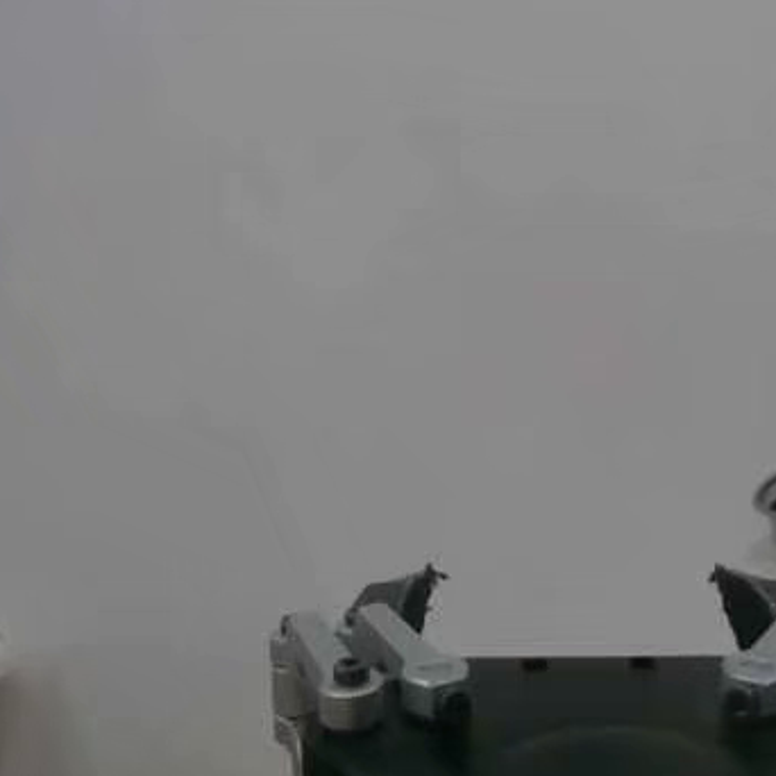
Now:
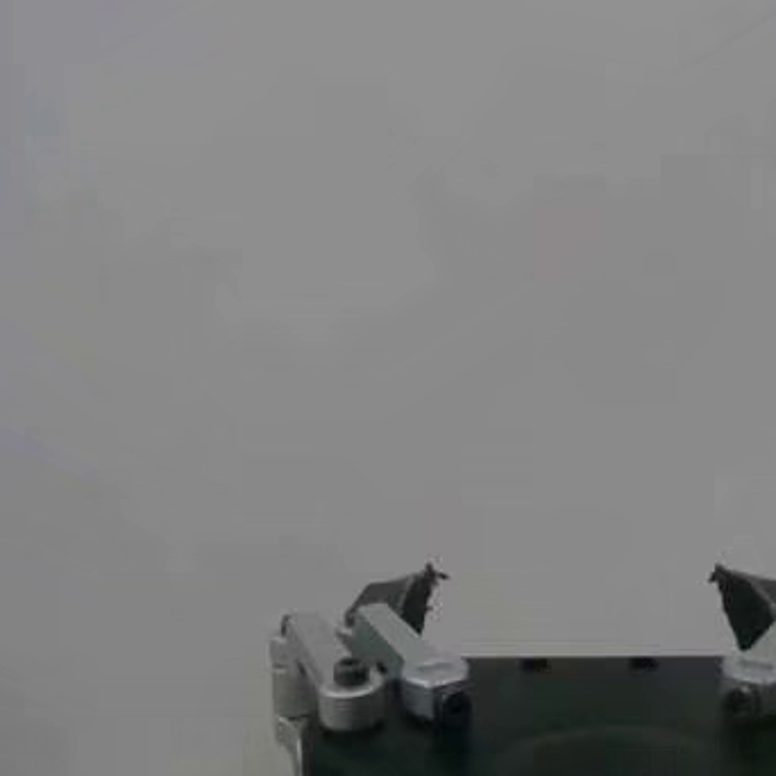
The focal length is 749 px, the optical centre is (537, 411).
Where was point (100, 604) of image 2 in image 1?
[6, 433]
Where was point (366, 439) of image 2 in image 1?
[318, 385]
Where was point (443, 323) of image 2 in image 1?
[430, 313]
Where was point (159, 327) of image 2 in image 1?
[171, 206]
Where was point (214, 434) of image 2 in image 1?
[180, 323]
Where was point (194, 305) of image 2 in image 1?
[211, 200]
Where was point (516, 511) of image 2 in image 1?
[424, 503]
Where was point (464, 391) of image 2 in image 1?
[423, 380]
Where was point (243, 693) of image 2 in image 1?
[108, 566]
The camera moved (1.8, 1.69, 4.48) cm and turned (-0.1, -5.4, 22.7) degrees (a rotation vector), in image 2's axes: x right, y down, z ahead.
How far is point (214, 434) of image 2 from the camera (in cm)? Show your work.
In image 1: (180, 323)
Lens distortion: small
Without the rotation = (180, 323) rotated by (0.1, 5.4, -22.7) degrees = (255, 451)
Shift in x = 255 - 214 = 41 px
Pixels from centre = 255 - 537 = -282 px
Depth = (focal length × move right - pixels from centre × move ahead) / shift = (749 × 1.8 - (-282) × 4.48) / 41 = (1348.2 - (-1263.36)) / 41 = 2611.56 / 41 = 63.7 cm
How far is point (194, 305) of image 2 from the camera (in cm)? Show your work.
In image 1: (211, 200)
Lens distortion: small
Without the rotation = (211, 200) rotated by (0.1, 5.4, -22.7) degrees = (237, 330)
Shift in x = 237 - 194 = 43 px
Pixels from centre = 237 - 537 = -300 px
Depth = (focal length × move right - pixels from centre × move ahead) / shift = (749 × 1.8 - (-300) × 4.48) / 43 = (1348.2 - (-1344)) / 43 = 2692.2 / 43 = 62.6 cm
